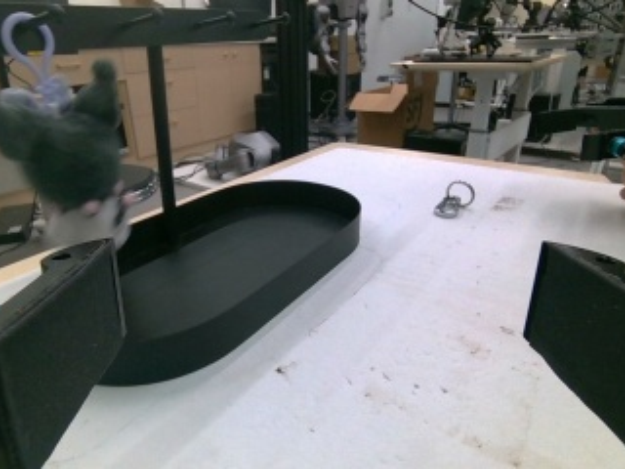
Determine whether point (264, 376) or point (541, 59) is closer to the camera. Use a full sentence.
Comparing how far point (264, 376) and point (541, 59) are from the camera, the nearer is point (264, 376).
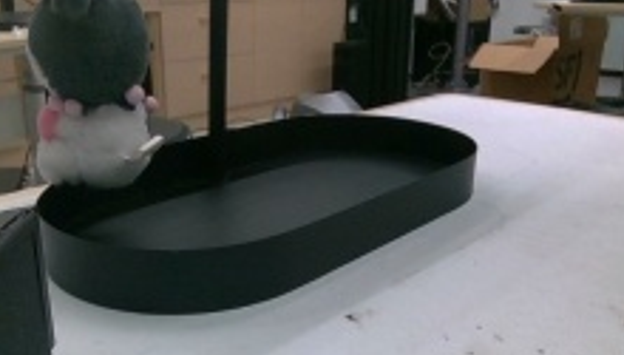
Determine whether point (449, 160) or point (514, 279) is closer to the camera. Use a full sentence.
Comparing how far point (449, 160) and point (514, 279) are from the camera, the nearer is point (514, 279).
